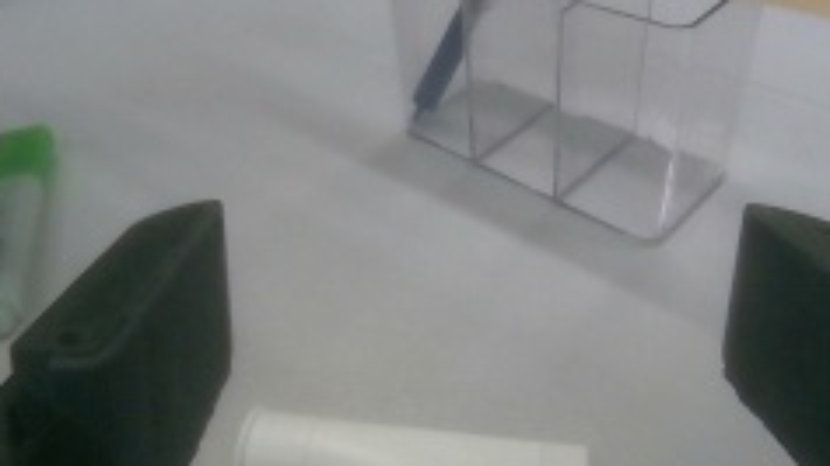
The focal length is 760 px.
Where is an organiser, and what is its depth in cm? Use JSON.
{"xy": [576, 5], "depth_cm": 23.7}
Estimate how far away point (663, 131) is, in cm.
24.1
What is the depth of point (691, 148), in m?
0.26
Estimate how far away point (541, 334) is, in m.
0.25
